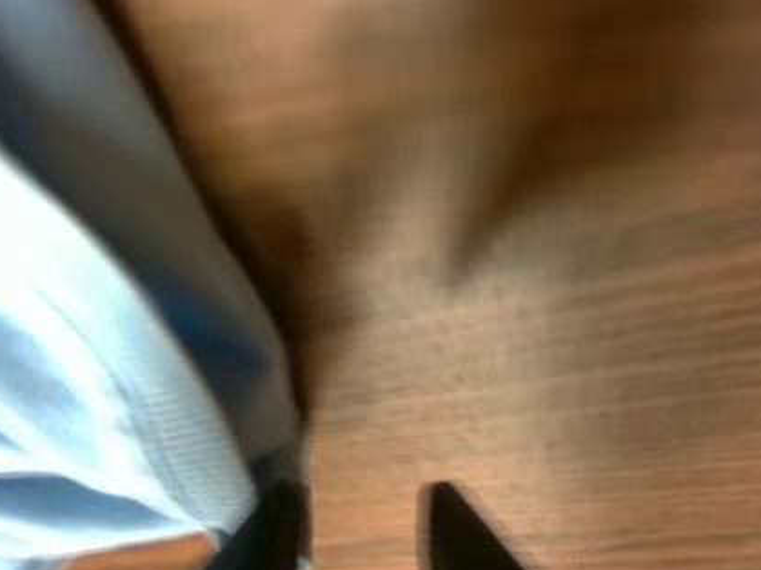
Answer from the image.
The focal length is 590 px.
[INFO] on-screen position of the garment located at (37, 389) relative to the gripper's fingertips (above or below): Above
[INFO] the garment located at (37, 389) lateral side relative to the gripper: Left
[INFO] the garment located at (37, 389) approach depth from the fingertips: 2.5 centimetres
